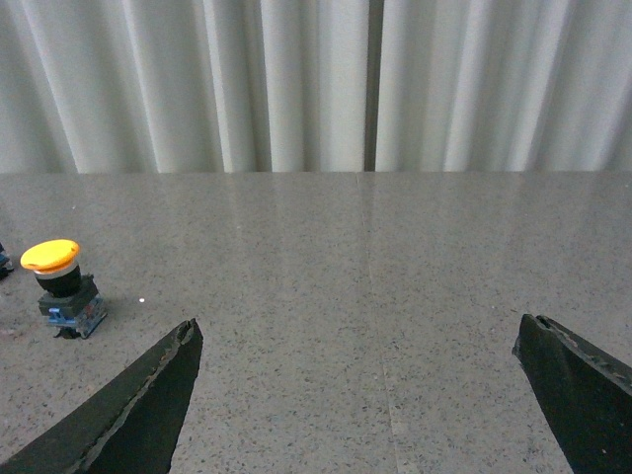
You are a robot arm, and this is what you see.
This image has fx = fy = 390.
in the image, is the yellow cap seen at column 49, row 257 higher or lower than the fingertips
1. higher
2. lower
1.
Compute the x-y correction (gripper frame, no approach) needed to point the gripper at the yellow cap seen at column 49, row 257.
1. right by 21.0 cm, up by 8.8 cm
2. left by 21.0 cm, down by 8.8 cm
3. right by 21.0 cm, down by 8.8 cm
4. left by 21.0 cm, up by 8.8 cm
2.
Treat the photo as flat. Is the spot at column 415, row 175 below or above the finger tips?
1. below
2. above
2.
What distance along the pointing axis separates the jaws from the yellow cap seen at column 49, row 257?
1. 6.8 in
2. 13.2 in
1.
